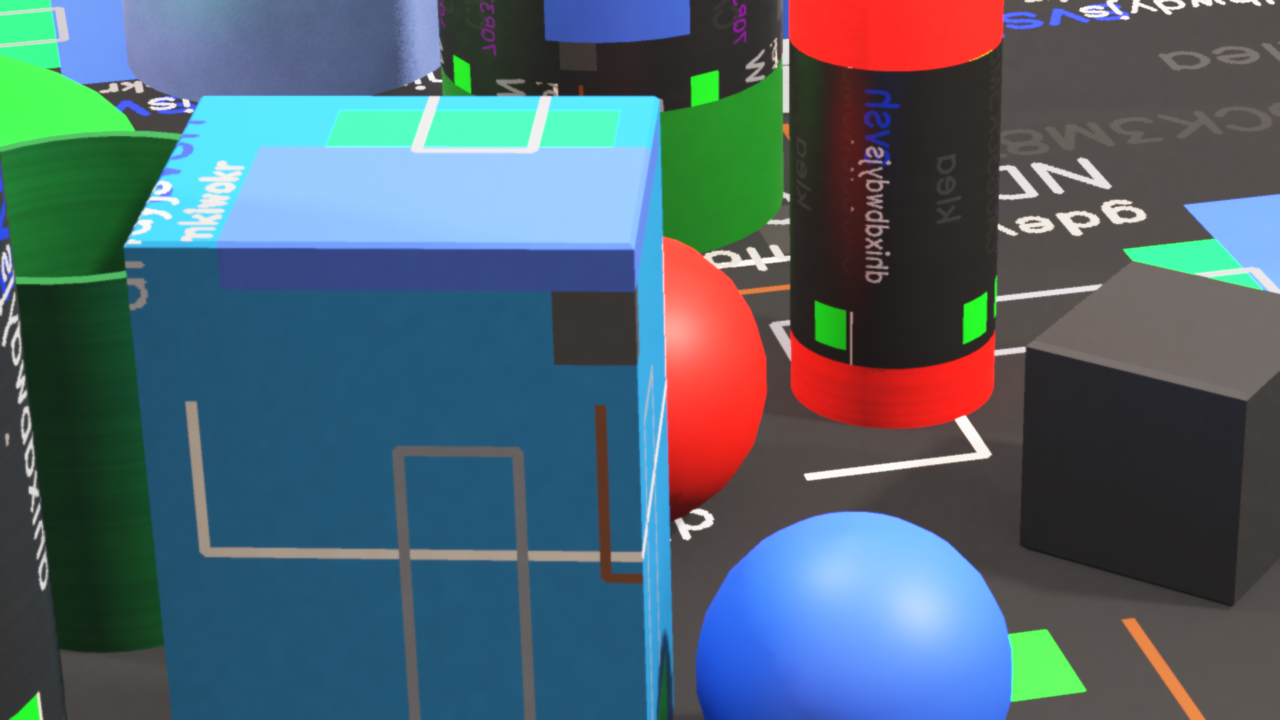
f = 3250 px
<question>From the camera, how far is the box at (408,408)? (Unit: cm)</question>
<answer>The depth is 52.7 cm.</answer>
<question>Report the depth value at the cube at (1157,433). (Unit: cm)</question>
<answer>64.9 cm or so.</answer>
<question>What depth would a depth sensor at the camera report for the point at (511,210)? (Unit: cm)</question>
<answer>52.5 cm from the camera.</answer>
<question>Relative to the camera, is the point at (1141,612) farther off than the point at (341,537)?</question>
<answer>Yes.</answer>
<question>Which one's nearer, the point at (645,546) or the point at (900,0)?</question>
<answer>Closer: the point at (645,546)</answer>
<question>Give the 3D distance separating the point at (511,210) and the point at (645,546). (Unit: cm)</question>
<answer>6.2 cm or so.</answer>
